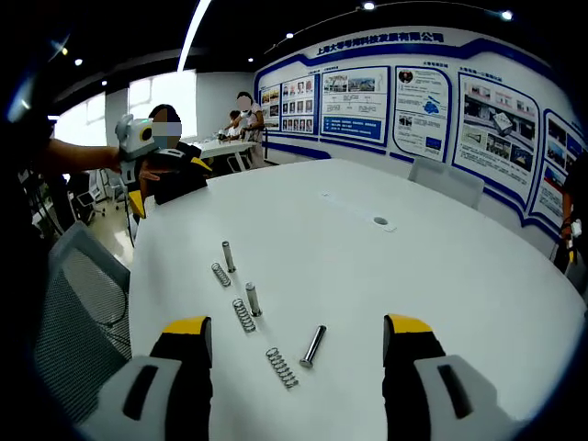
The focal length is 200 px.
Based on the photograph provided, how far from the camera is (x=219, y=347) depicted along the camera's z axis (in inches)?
7.60

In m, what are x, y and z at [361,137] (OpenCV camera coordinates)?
(0.835, -1.177, 2.242)

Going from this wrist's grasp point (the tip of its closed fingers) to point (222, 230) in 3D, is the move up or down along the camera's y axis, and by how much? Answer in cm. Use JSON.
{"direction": "up", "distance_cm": 5.5}

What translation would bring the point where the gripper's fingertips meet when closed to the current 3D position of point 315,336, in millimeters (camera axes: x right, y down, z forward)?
(18, 73, 86)

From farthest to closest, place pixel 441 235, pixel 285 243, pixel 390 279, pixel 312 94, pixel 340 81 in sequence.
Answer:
pixel 312 94
pixel 340 81
pixel 441 235
pixel 285 243
pixel 390 279

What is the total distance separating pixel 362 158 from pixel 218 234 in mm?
2394

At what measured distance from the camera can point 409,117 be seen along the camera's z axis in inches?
63.36

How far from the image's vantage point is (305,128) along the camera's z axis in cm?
303.8

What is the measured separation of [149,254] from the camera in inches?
13.30

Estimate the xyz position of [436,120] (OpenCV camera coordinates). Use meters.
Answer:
(1.422, -1.089, 1.369)

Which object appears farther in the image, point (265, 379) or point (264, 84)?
point (264, 84)

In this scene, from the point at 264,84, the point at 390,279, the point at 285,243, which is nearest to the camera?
the point at 390,279

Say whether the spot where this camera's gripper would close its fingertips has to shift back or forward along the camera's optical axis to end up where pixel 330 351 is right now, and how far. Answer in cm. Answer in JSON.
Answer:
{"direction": "forward", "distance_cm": 7.2}

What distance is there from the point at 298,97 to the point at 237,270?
351.7 cm

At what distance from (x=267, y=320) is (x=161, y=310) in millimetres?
172

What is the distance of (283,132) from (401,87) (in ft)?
8.400

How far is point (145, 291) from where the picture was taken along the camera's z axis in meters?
0.250

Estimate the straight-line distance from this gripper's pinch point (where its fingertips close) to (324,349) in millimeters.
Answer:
118

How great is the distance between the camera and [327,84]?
90.83 inches

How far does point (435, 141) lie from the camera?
4.877 feet

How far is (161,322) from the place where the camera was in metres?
0.208

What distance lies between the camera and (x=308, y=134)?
303.3cm

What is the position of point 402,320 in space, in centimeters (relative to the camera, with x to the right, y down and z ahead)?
(6.4, 5.6, 9.5)

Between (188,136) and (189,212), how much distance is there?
14.285 feet

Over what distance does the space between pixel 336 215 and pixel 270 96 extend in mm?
4214

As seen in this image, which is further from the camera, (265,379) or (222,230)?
(222,230)

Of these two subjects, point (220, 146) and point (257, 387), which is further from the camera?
point (220, 146)
